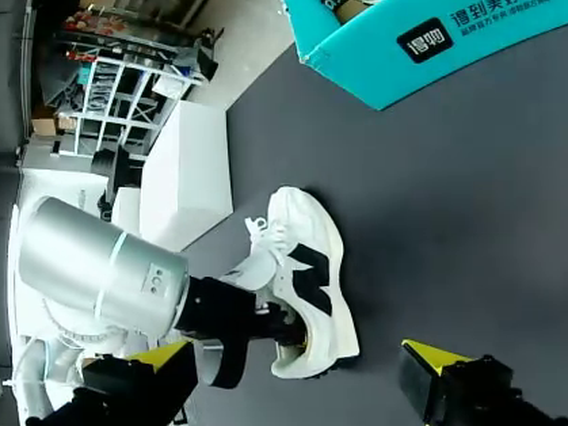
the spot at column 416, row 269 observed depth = 12.5 inches
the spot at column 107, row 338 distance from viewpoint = 10.3 inches
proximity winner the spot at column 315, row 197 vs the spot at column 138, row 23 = the spot at column 315, row 197
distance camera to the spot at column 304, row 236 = 16.0 inches
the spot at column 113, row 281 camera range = 8.7 inches
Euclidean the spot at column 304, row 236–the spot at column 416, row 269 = 6.4 inches
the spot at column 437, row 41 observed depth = 9.8 inches
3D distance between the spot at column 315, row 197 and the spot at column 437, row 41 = 12.0 inches
